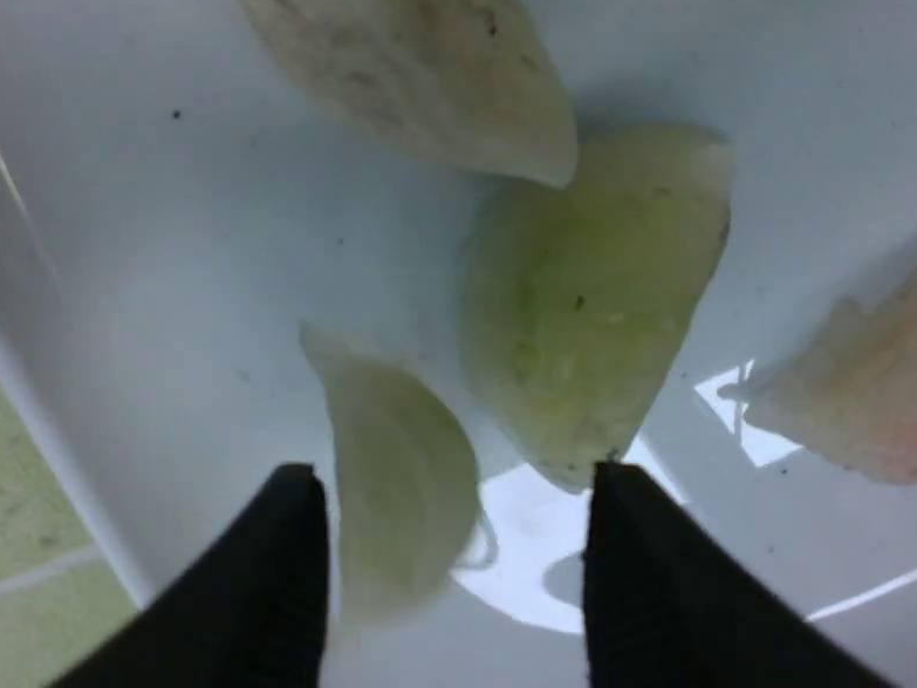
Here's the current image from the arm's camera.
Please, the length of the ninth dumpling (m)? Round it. 0.04
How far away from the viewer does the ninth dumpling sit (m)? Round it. 0.16
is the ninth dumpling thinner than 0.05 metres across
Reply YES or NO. YES.
